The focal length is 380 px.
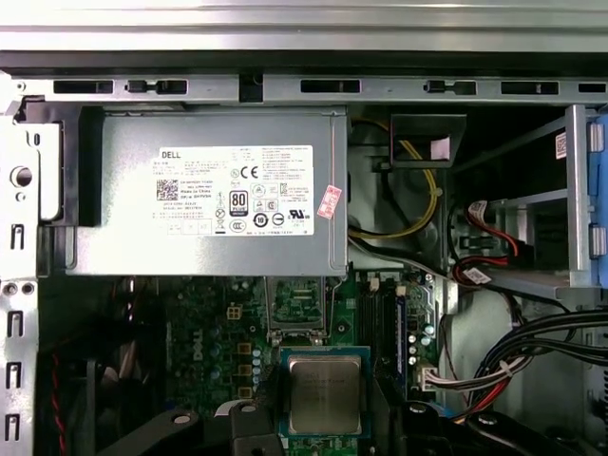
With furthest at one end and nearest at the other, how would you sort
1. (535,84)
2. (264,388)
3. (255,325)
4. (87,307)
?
(255,325) > (87,307) > (535,84) > (264,388)

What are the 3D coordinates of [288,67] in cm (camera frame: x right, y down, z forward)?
(-0.6, -7.3, 16.6)

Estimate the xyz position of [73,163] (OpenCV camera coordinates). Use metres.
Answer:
(-0.102, -0.031, 0.167)

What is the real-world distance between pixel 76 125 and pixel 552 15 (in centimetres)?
21.8

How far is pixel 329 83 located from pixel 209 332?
22.7 cm

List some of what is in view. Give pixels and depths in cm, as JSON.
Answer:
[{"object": "chip", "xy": [325, 394], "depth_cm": 15.3}, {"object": "grey power supply box", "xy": [208, 191], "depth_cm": 17.9}]

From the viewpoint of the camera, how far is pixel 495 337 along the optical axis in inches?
13.16

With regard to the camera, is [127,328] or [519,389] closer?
[127,328]

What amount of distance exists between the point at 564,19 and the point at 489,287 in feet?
0.525

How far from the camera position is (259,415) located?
10.4 cm

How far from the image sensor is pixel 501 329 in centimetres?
33.5

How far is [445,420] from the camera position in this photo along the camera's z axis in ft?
0.357

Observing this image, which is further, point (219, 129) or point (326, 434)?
point (219, 129)

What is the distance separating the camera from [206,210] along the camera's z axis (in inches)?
7.03

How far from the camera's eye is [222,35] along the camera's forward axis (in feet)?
0.534

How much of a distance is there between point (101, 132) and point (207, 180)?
56 millimetres

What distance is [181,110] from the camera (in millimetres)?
176

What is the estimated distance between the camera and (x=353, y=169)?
0.332m
